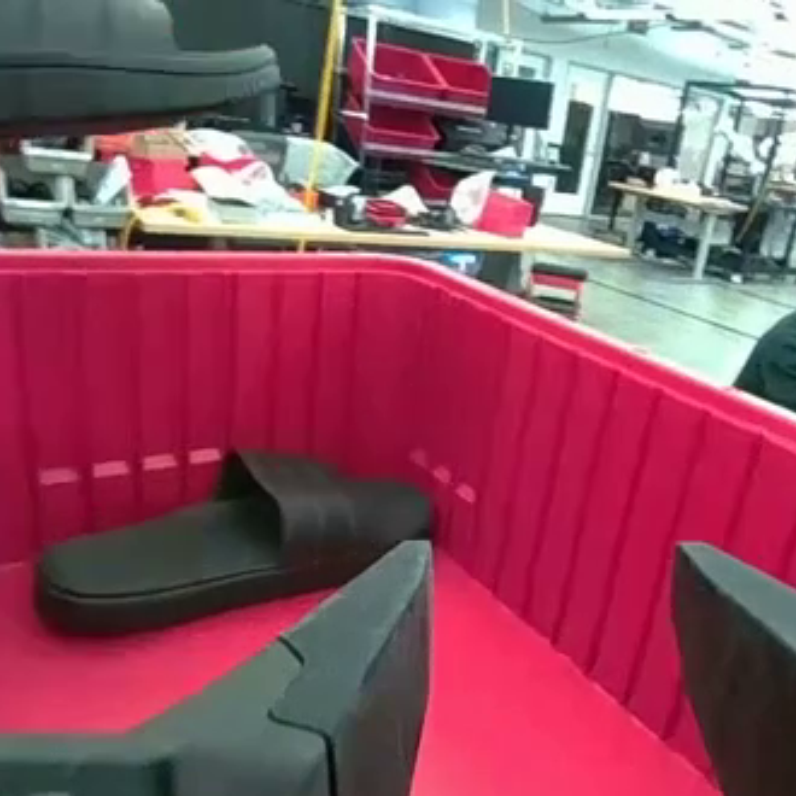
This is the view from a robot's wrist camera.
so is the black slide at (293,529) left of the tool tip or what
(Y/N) Y
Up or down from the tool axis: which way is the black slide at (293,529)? Shift down.
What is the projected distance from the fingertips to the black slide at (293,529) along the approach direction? 358 mm more.
